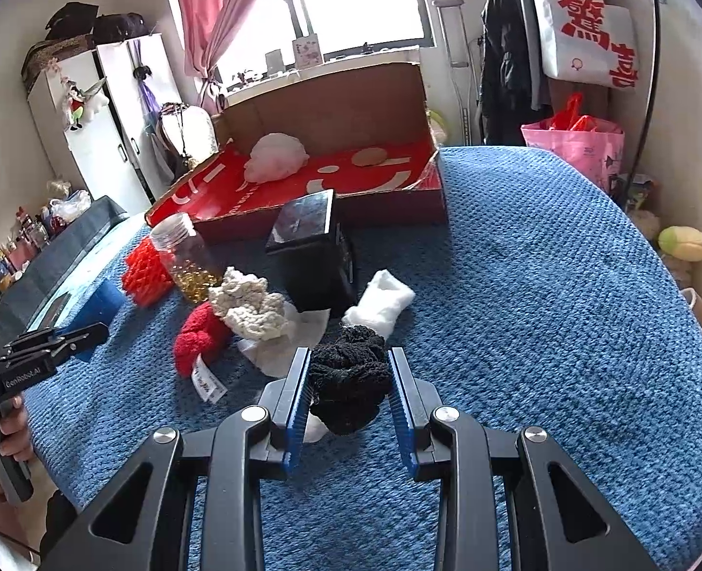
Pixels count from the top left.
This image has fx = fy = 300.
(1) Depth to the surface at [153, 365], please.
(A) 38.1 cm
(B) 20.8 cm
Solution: B
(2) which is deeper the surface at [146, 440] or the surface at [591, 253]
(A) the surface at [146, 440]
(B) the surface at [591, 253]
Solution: B
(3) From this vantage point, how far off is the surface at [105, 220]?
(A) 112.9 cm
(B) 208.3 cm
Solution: A
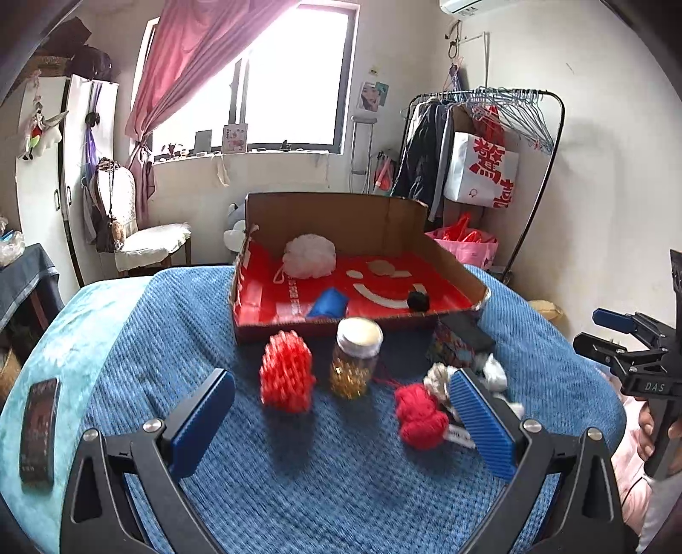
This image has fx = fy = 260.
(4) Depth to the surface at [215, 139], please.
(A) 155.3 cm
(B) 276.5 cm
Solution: A
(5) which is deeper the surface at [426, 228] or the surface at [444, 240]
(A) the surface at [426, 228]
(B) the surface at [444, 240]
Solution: A
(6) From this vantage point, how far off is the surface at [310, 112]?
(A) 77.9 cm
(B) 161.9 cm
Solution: B
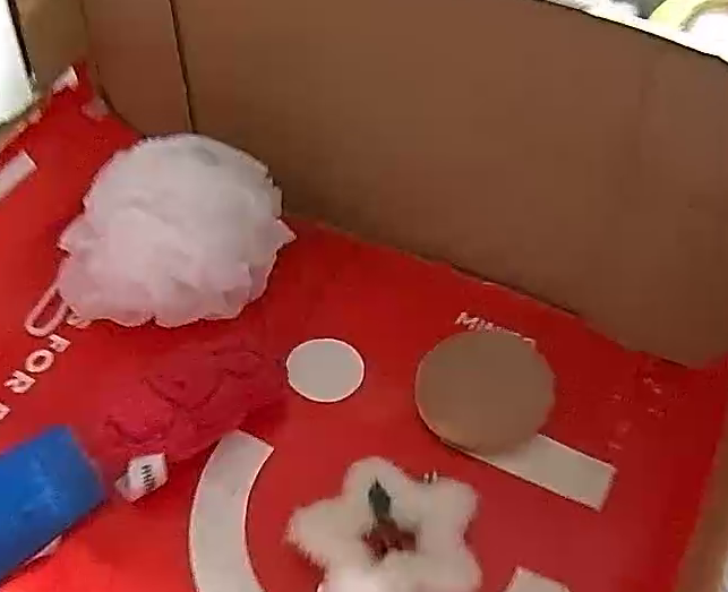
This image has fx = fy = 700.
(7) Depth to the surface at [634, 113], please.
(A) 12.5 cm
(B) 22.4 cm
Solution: B
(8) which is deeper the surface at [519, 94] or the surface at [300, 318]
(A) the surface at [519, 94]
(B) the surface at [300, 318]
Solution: B
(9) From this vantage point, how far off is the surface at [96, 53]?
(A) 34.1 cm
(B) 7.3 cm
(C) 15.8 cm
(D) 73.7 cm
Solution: A
